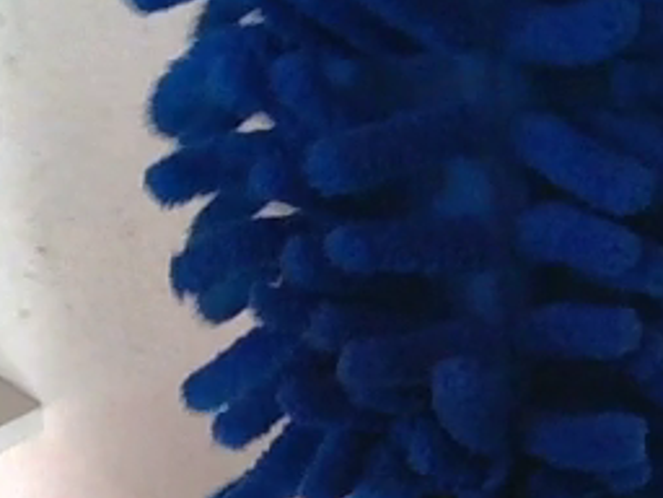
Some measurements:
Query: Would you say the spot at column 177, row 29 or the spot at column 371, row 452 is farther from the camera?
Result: The farther one is the spot at column 177, row 29.
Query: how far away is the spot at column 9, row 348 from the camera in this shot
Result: It's about 33.2 centimetres away.
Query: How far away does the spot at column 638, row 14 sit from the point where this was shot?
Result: The spot at column 638, row 14 sits about 11.4 centimetres away.
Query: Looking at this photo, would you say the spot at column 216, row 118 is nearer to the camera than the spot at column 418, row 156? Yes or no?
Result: No
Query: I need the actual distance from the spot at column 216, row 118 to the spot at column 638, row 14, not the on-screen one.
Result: It comes to 5.5 centimetres.
